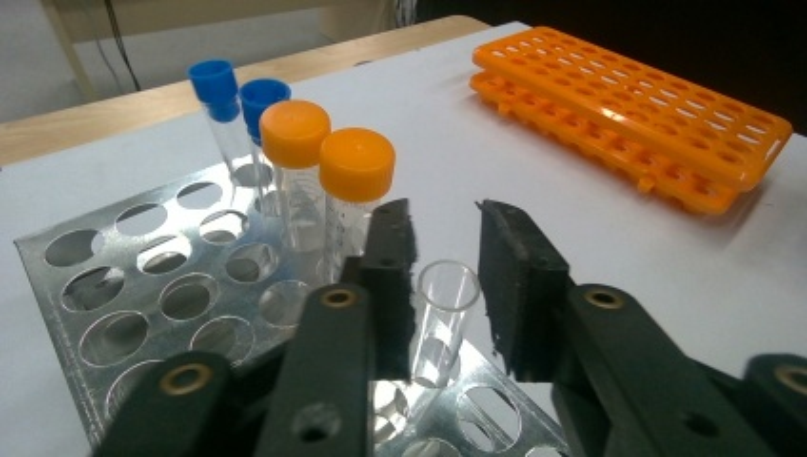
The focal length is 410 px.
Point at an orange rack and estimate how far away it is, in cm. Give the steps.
Position in the image: (693, 143)
Edges: (475, 61), (762, 174)
Apparent span = √((762 − 475)² + (174 − 61)²) = 308 px
Actual span ≈ 23.3 cm
Depth = focal length × actual span / apparent span = 410 × 23.3 / 308 = 31.0 cm
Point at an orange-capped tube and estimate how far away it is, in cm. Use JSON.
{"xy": [295, 120], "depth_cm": 12.1}
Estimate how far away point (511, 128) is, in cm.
37.8
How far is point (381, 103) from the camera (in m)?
0.391
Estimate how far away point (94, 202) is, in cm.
26.7
